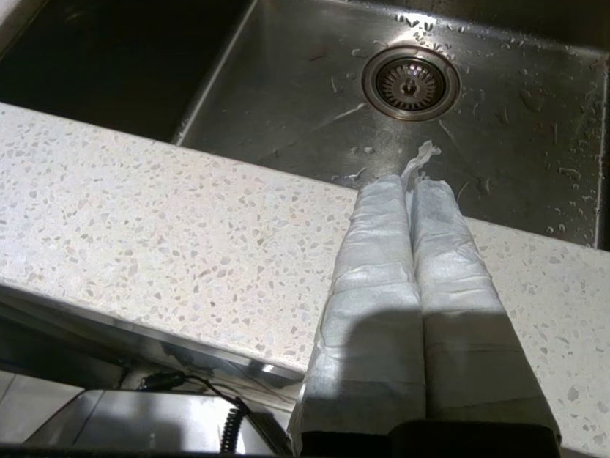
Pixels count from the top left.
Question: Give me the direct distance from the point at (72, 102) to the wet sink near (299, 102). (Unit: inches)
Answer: The distance is about 9.7 inches.

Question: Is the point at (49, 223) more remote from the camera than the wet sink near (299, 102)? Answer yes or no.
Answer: no

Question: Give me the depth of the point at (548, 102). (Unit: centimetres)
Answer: Roughly 52.7 centimetres from the viewpoint.

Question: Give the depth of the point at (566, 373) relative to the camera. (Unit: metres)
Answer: Close to 0.201 metres.

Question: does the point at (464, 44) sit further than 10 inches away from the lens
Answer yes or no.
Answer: yes

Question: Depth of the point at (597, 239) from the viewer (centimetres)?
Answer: 44.9 centimetres from the camera.

